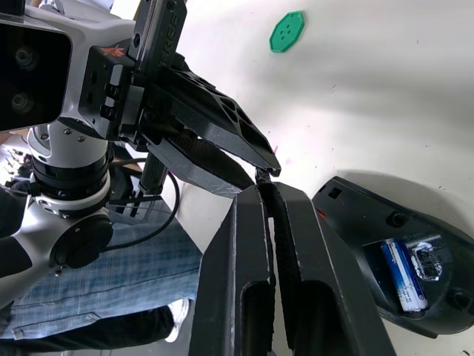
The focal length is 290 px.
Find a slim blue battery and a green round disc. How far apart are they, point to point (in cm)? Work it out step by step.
Slim blue battery: pixel (404, 274), depth ≈ 14.5 cm
Green round disc: pixel (286, 32), depth ≈ 29.7 cm
Gap in the image plane ≈ 20.1 cm
Depth gap = 29.7 − 14.5 = 15.2 cm
Total distance = √(gap in the image plane² + depth gap²) = √(20.1² + 15.2²) = 25.2 cm
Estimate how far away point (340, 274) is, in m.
0.060
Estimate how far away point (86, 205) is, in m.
0.284
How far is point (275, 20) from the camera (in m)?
0.324
